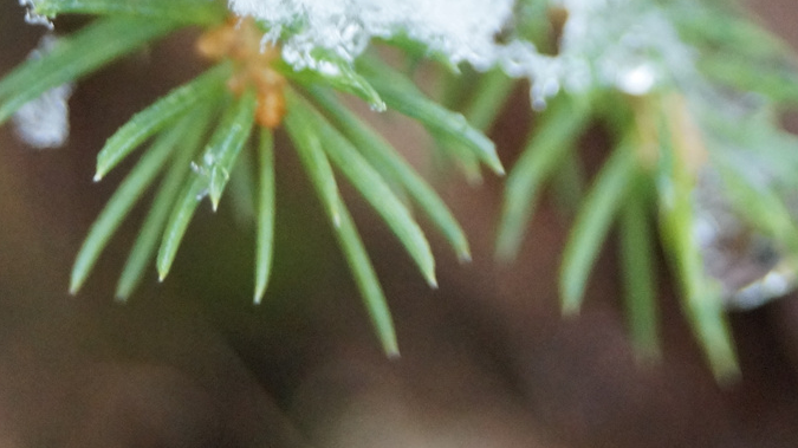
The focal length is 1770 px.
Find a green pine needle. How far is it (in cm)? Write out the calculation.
Pixel: (595, 224)
Edge pixels: (560, 305), (631, 137)
Apparent span = sqrt((631 - 560)**2 + (305 - 137)**2) = 182 px
Physical span ~ 1.5 cm
Depth = focal length * physical span / apparent span = 1770 * 1.5 / 182 = 14.6 cm
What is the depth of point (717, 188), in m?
0.147
